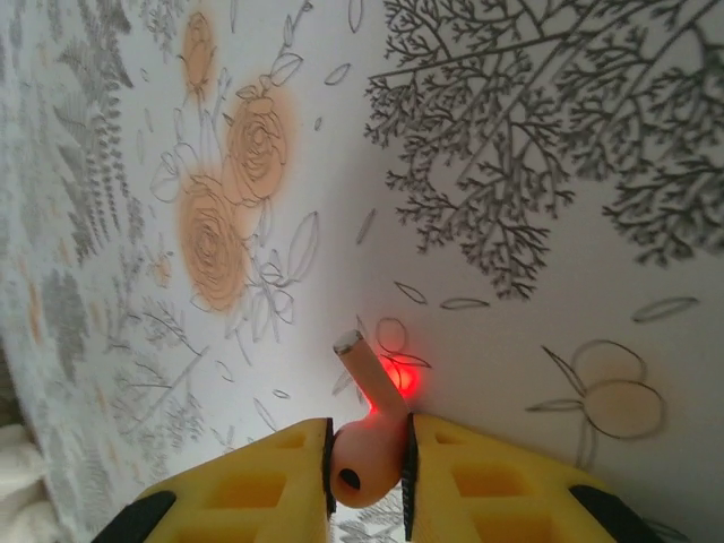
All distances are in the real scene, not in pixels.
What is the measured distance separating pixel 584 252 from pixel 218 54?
108 millimetres

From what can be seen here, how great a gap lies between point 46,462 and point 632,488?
62.0 cm

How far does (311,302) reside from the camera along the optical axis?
0.363 ft

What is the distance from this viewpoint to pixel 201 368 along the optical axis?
0.535 ft

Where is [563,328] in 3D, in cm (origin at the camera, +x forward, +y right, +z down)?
(6.8, 3.1, 0.9)

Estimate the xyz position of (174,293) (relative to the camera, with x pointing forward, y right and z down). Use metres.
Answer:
(0.168, -0.073, 0.009)

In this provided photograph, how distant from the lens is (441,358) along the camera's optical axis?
0.281 feet

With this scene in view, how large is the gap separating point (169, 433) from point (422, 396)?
15.7cm

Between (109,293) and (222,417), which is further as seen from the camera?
(109,293)

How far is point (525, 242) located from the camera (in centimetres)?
7.0

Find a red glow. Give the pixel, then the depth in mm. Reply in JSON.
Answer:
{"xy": [398, 377], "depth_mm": 94}

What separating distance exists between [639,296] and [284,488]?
0.190ft

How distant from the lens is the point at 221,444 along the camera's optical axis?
0.534 feet

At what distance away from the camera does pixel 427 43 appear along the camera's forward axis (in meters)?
0.076

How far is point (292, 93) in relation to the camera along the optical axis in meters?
0.103

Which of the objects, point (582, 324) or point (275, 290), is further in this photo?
point (275, 290)

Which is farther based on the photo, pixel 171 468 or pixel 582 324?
pixel 171 468

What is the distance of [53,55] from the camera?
0.224 m
